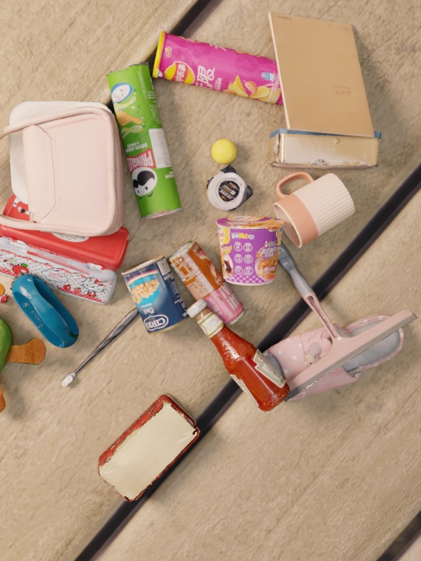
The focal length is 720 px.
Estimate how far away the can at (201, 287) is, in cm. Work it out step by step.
Opposite edges: (179, 248), (236, 321)
Physical size across the line of sight ≈ 15.1 cm
Size in pixels = √((236 - 179)² + (321 - 248)²) = 93 px
Distance = focal length · physical size / size in pixels = 720 · 15.1 / 93 = 116.9 cm
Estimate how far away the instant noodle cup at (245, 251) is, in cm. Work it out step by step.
Opposite edges: (249, 216), (249, 286)
Physical size across the line of sight ≈ 11.3 cm
Size in pixels = 286 - 216 = 70 px
Distance = focal length · physical size / size in pixels = 720 · 11.3 / 70 = 116.2 cm
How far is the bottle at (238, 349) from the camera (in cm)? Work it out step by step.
Opposite edges: (192, 304), (282, 402)
Physical size across the line of sight ≈ 21.1 cm
Size in pixels = √((282 - 192)² + (402 - 304)²) = 133 px
Distance = focal length · physical size / size in pixels = 720 · 21.1 / 133 = 114.2 cm
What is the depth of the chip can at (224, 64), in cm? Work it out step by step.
Opposite edges: (156, 54), (279, 82)
Physical size across the line of sight ≈ 19.9 cm
Size in pixels = √((279 - 156)² + (82 - 54)²) = 126 px
Distance = focal length · physical size / size in pixels = 720 · 19.9 / 126 = 113.7 cm
